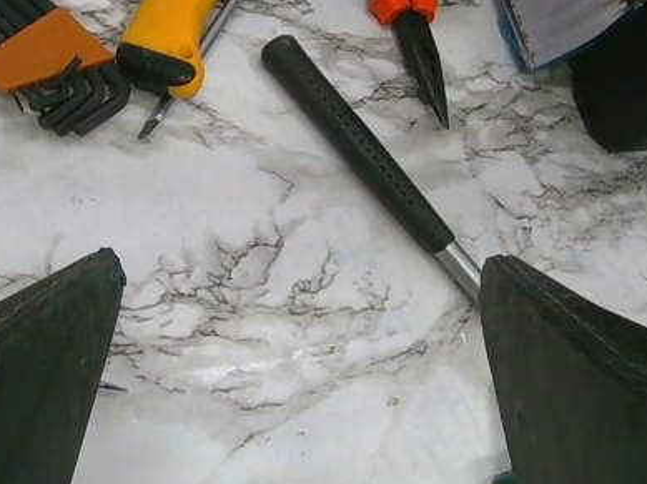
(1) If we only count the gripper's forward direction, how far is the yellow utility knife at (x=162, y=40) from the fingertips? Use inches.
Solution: 5.5 inches from the fingertips.
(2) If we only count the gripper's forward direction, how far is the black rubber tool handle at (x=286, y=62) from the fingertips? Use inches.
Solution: 6.4 inches from the fingertips.
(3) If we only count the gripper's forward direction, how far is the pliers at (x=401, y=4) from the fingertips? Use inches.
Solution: 8.7 inches from the fingertips.
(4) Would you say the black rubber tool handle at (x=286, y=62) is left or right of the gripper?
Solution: Going by the photo, left.
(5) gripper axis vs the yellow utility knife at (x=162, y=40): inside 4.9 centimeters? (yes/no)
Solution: No
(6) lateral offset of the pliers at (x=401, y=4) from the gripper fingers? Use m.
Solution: Maybe 0.045 meters to the right.
